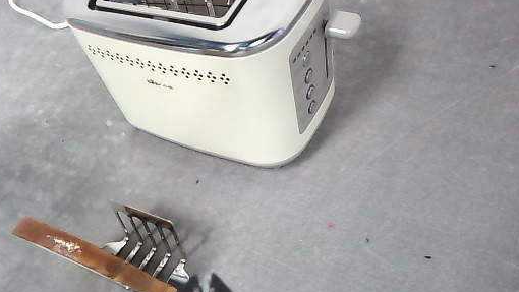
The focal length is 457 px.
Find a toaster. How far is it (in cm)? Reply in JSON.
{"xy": [207, 86], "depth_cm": 41.5}
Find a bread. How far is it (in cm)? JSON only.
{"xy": [89, 256], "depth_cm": 36.4}
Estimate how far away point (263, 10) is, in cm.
37.3
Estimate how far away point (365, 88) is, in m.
0.537
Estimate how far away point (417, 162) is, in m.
0.469
